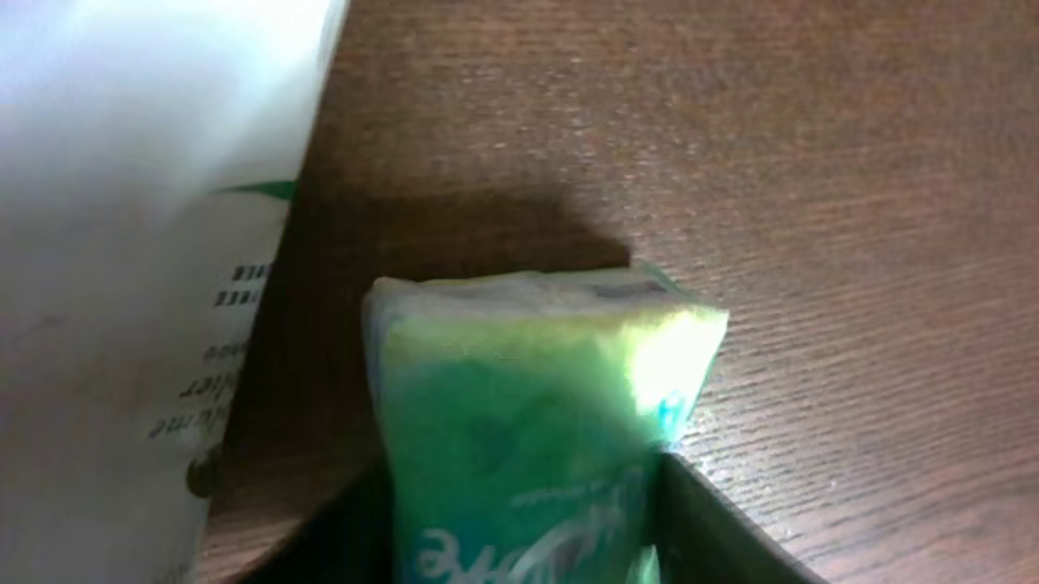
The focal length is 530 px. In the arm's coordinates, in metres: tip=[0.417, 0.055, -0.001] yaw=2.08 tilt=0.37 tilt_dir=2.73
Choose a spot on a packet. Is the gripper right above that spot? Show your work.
Packet: at (536, 373)
Going straight down, the gripper lands at: (513, 483)
Error right in the picture ≈ -0.003 m
Error up in the picture ≈ 0.028 m
Picture right, in the arm's axes = (cos(yaw), sin(yaw)) = (cos(2.08), sin(2.08)) = (-0.487, 0.873)
Picture up, in the arm's axes = (-sin(yaw), cos(yaw)) = (-0.873, -0.487)
Move = error right * picture right + error up * picture up = -0.003 * (-0.487, 0.873) + 0.028 * (-0.873, -0.487) = (-0.023, -0.016) m
New position = tip + move = (0.417, 0.055) + (-0.023, -0.016) = (0.394, 0.039) m
Length of the move = sqrt((-0.023)^2 + (-0.016)^2) = 0.028 m
Lined up (within 0.02 m)? 0.028 >= 0.02, so no
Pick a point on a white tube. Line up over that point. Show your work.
White tube: at (146, 211)
Going straight down, the gripper lands at: (513, 483)
Error right in the picture ≈ -0.053 m
Error up in the picture ≈ 0.049 m
Picture right, in the arm's axes = (cos(yaw), sin(yaw)) = (cos(2.08), sin(2.08)) = (-0.487, 0.873)
Picture up, in the arm's axes = (-sin(yaw), cos(yaw)) = (-0.873, -0.487)
Move = error right * picture right + error up * picture up = -0.053 * (-0.487, 0.873) + 0.049 * (-0.873, -0.487) = (-0.017, -0.070) m
New position = tip + move = (0.417, 0.055) + (-0.017, -0.070) = (0.400, -0.015) m
Length of the move = sqrt((-0.017)^2 + (-0.070)^2) = 0.072 m
Lined up before moving (within 0.02 m)? 0.072 >= 0.02, so no
